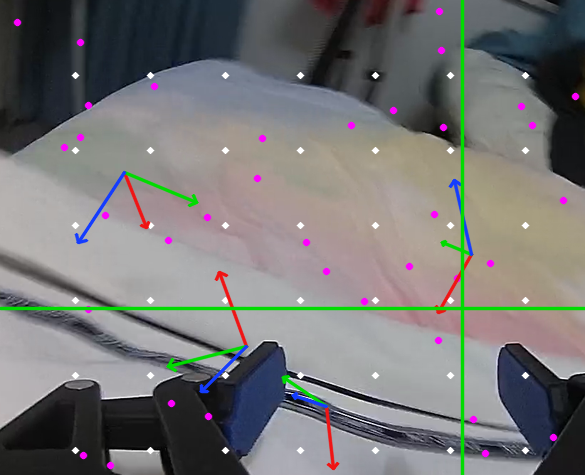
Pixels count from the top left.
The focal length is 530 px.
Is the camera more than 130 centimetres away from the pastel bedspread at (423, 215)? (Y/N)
N
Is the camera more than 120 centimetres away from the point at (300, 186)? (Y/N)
N
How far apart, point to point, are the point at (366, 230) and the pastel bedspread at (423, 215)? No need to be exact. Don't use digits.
eight centimetres
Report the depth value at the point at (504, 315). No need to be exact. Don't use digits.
forty-two centimetres
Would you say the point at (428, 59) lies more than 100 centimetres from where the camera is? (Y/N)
Y
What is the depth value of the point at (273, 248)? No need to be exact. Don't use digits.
forty-two centimetres
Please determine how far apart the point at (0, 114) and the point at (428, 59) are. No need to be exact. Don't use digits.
one hundred seventy centimetres
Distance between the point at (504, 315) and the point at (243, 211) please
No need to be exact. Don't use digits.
twenty-four centimetres
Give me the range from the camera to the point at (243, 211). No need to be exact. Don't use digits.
forty-five centimetres
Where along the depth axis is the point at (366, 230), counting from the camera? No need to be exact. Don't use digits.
forty-seven centimetres
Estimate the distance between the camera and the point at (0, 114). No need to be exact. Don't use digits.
one hundred ninety-four centimetres
